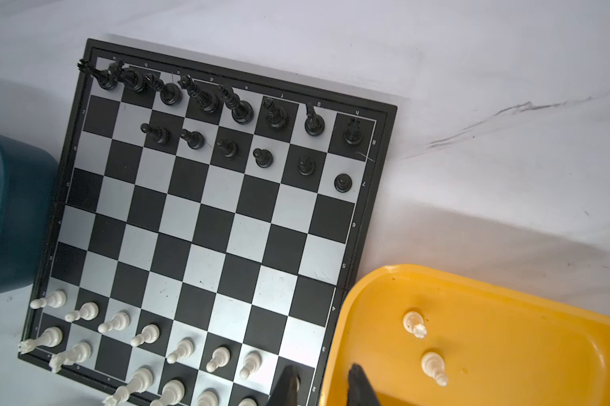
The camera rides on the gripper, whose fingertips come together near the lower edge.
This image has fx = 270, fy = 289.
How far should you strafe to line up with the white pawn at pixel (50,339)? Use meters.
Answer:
Left: 0.263 m.
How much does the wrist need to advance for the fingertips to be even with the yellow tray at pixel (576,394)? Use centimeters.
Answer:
8.4 cm.
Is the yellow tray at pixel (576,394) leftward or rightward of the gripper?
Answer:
Right.
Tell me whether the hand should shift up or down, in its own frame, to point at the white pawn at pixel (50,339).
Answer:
Down.
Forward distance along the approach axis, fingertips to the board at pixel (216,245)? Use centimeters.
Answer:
15.9 cm.
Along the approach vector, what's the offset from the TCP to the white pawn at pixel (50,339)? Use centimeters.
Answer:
13.1 cm.
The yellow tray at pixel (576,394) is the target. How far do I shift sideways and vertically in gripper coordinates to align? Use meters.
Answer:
Right: 0.226 m, then down: 0.139 m.
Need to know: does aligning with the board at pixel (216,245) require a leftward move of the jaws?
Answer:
Yes.
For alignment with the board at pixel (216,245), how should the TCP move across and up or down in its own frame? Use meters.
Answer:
Left: 0.095 m, then down: 0.041 m.
